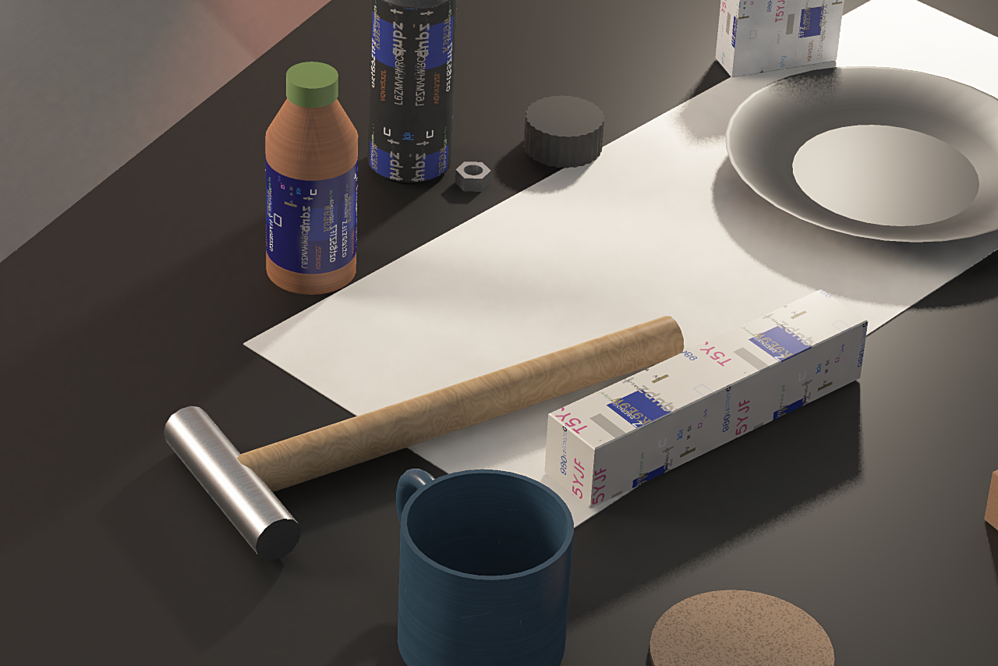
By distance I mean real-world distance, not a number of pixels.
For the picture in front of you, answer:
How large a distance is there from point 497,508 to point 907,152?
0.515 m

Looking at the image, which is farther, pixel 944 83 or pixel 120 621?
pixel 944 83

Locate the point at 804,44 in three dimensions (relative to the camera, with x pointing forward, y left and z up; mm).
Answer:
(1976, -206, 195)

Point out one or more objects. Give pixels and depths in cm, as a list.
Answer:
- hammer (394, 428): 161.0 cm
- cap (564, 131): 186.3 cm

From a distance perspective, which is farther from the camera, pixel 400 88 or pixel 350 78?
pixel 350 78

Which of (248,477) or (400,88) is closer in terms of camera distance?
(248,477)

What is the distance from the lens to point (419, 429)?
161.7cm

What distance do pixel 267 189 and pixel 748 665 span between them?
433 millimetres

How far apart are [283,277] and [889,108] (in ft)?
1.450

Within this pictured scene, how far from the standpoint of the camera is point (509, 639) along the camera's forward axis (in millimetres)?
1450

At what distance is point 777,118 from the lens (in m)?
1.905

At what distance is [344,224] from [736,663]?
1.291ft

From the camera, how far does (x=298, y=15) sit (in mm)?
3403

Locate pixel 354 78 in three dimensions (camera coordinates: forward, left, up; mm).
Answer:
(1952, 96, 170)

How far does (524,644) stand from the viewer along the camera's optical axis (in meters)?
1.456

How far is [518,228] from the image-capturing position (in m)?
1.813

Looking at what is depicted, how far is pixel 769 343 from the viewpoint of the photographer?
65.08 inches

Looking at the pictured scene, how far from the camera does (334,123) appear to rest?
66.73 inches
